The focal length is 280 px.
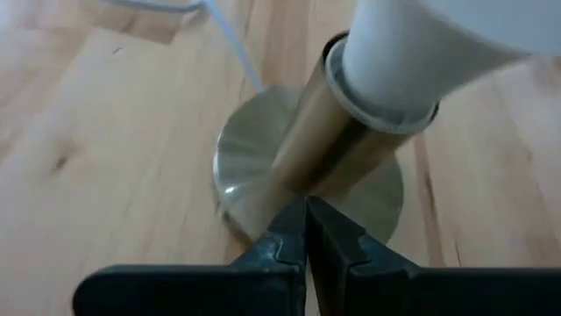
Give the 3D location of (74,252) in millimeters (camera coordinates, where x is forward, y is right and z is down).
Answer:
(122, -91, 40)

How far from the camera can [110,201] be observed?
0.448 feet

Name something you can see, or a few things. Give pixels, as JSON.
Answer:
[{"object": "lamp socket", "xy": [330, 150]}, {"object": "lightbulb", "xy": [412, 53]}]

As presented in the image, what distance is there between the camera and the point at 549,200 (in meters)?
0.217

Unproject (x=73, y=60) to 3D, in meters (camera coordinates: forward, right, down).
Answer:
(0.170, -0.126, -0.060)

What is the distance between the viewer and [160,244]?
0.133 meters

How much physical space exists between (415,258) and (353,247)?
0.397 feet

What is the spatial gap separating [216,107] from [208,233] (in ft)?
0.262

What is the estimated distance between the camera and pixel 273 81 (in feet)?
0.667

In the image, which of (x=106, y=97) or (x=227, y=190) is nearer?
(x=227, y=190)

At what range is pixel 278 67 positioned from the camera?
212 millimetres

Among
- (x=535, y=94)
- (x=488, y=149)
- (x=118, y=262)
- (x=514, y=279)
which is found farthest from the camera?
(x=535, y=94)

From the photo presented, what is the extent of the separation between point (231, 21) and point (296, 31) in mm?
54

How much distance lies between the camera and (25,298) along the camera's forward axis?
11.1 centimetres

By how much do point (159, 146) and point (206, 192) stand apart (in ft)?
0.124

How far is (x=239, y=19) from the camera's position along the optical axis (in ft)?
0.745

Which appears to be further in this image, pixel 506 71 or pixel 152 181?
pixel 506 71

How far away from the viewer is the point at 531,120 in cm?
26.5
